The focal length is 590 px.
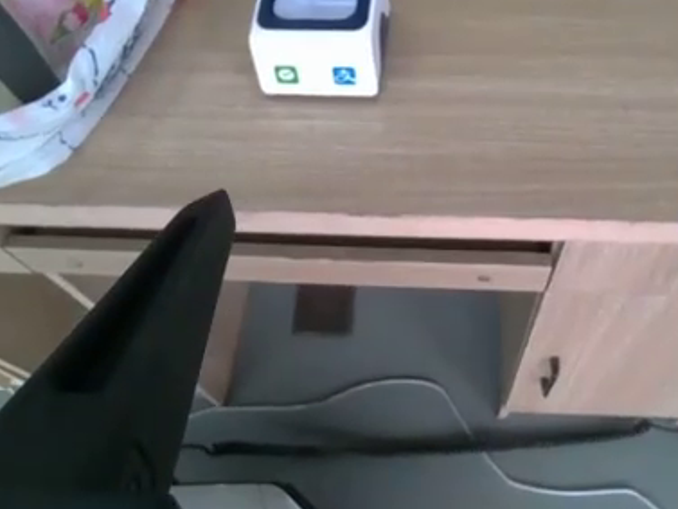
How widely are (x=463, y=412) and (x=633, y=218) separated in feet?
2.308

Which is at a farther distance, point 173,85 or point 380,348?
point 380,348

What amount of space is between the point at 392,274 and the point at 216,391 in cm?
67.4

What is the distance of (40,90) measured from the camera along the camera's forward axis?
0.507 metres

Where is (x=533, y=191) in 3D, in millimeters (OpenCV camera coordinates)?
(135, -44, 394)

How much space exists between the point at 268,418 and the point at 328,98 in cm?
72.5

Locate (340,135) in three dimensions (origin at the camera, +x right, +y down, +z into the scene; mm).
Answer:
(3, -90, 443)

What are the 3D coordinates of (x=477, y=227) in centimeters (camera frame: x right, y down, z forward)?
(9.7, -1.9, 39.9)

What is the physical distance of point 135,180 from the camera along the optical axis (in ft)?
1.467

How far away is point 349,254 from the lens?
485 mm

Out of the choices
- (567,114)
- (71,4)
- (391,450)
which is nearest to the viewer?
(567,114)

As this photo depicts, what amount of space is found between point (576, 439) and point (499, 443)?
0.432ft

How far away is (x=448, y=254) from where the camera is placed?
1.531 ft

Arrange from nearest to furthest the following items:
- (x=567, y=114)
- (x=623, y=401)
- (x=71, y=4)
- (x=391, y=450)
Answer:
(x=567, y=114)
(x=71, y=4)
(x=623, y=401)
(x=391, y=450)

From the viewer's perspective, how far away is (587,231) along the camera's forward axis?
387mm

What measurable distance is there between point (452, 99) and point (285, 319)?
29.80 inches

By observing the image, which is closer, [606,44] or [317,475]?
[606,44]

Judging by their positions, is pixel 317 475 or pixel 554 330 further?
pixel 317 475

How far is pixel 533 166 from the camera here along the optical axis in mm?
405

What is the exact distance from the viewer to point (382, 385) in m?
1.051

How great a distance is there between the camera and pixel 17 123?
0.431m

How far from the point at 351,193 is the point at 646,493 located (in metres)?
0.819

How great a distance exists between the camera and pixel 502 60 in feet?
1.513
